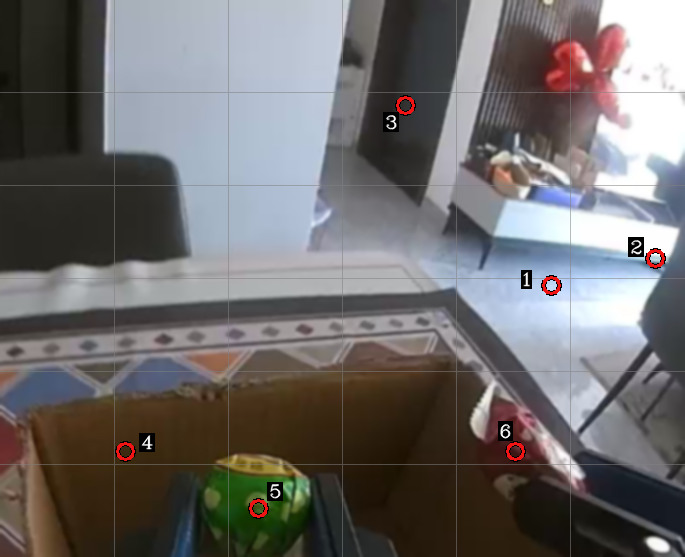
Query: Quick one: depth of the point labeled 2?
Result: Maybe 3.01 m.
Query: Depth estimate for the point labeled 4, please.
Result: Looks like 0.22 m.
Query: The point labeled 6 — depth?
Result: Estimated at 0.13 m.
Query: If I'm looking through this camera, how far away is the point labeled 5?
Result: Roughly 0.10 m.
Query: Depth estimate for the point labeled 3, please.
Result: Close to 3.26 m.
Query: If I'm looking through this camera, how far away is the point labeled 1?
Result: About 2.51 m.
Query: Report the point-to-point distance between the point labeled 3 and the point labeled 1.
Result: Close to 1.50 m.
